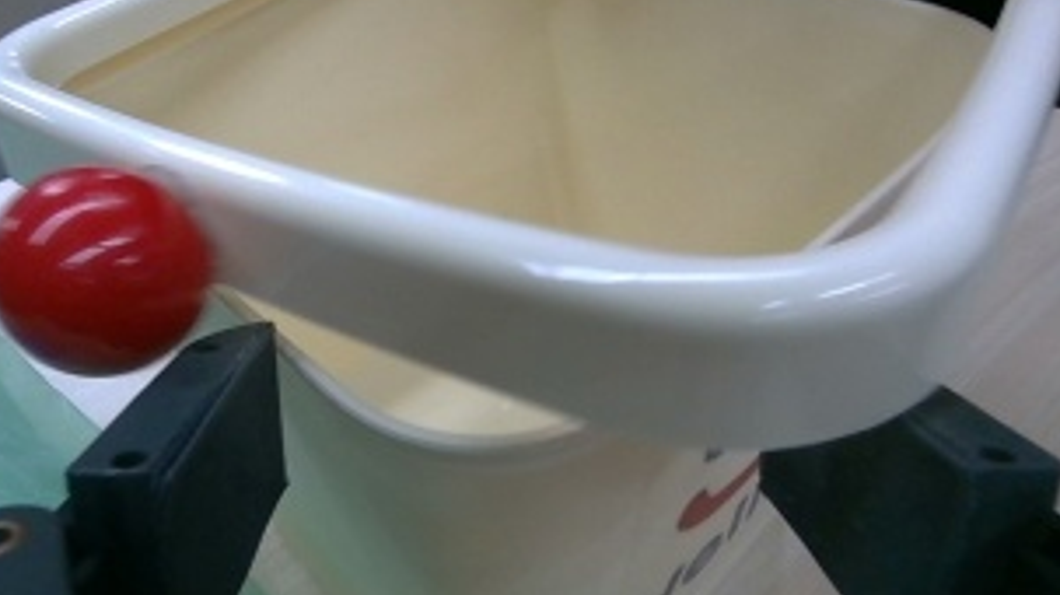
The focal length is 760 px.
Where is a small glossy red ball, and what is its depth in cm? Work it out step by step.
Location: (99, 267)
Opposite edges: (22, 344), (171, 196)
Size in pixels = sqrt((171 - 22)**2 + (344 - 196)**2) = 210 px
True size ~ 2.5 cm
Depth = focal length * true size / size in pixels = 760 * 2.5 / 210 = 9.0 cm
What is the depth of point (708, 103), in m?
0.222
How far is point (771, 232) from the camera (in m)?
0.221
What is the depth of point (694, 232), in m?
0.244
